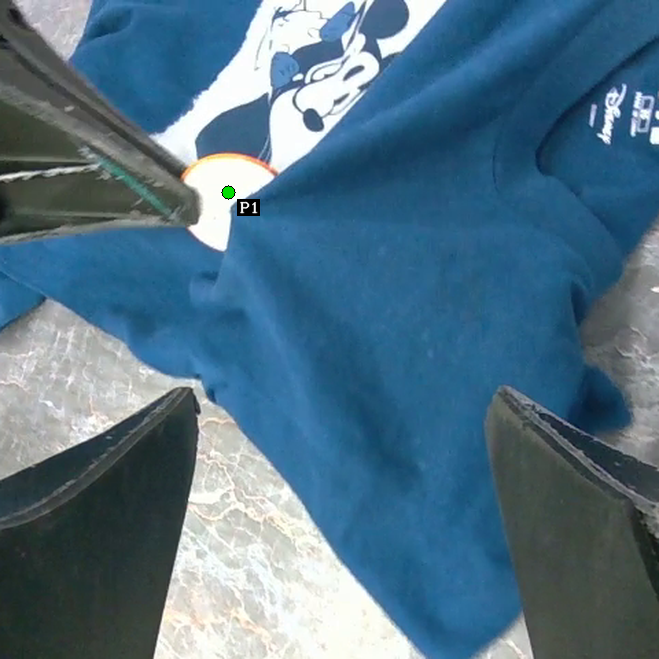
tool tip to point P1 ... 10.1 centimeters.
